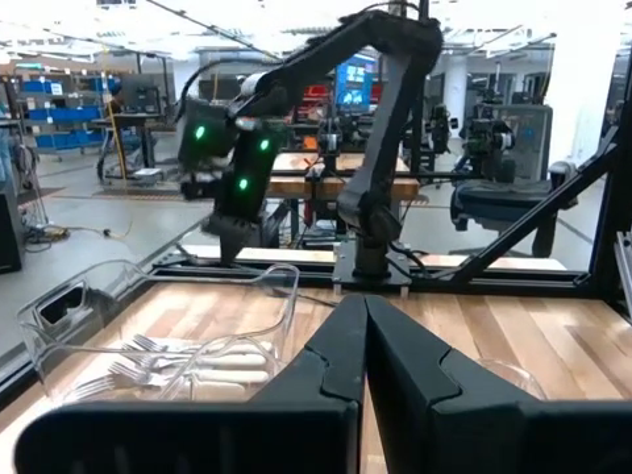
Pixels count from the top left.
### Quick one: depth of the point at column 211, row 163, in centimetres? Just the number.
54.6

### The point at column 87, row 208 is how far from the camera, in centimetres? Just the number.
463.5

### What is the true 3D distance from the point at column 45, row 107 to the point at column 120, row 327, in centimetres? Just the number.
572.4

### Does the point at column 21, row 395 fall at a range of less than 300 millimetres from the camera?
no

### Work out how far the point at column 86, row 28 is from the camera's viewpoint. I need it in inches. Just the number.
193.0

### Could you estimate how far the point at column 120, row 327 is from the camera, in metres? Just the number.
0.588

